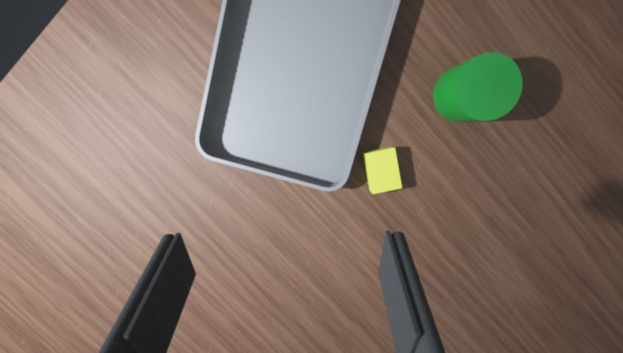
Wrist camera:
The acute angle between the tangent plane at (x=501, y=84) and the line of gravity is 90°.
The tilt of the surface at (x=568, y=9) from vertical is 90°.
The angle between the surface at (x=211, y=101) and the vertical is 2°.
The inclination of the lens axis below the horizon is 81°.
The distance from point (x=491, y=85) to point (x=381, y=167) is 4.4 inches.
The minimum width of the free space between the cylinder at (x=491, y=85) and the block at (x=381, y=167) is 2.3 inches.
